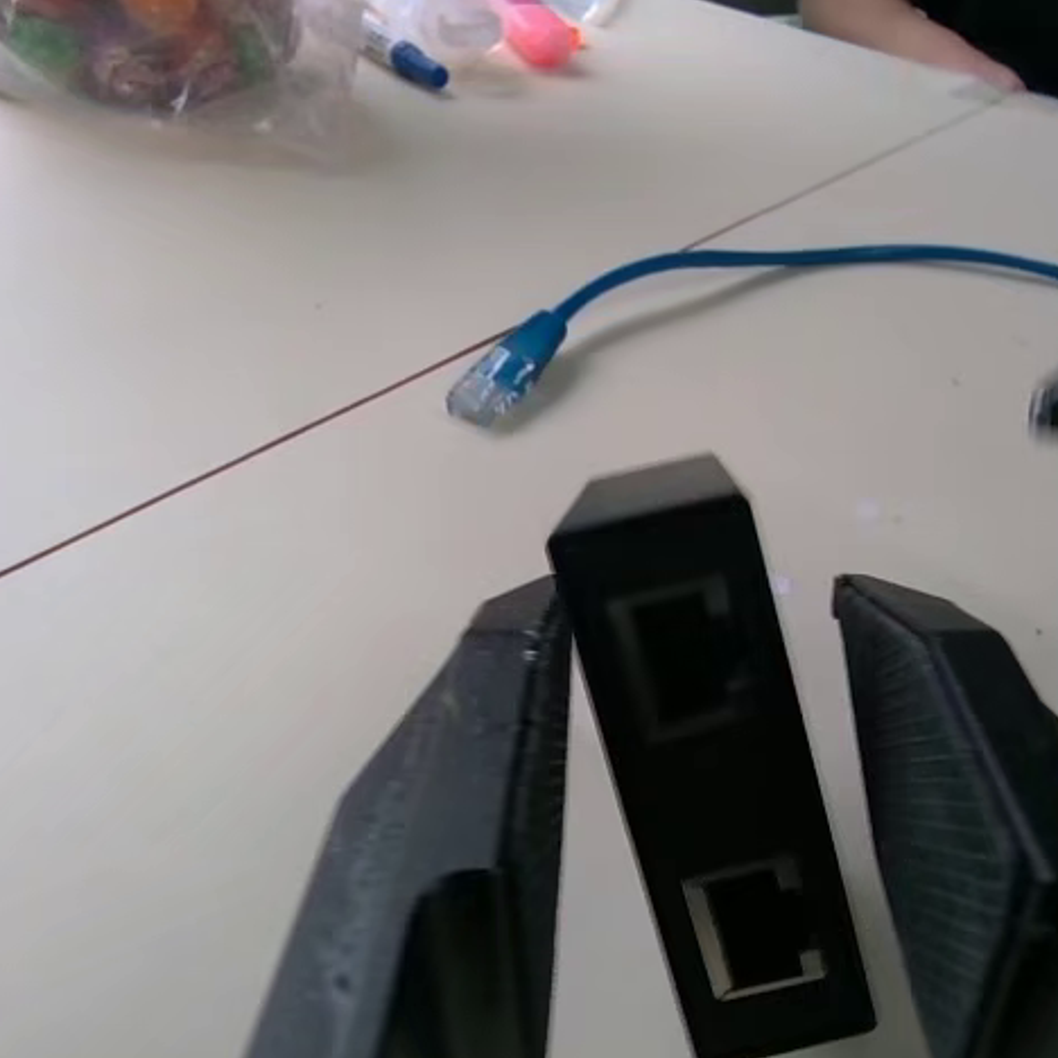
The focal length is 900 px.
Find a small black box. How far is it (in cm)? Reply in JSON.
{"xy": [701, 758], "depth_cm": 9.1}
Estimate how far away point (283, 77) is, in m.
0.343
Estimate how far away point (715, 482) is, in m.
0.093
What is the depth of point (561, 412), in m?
0.225
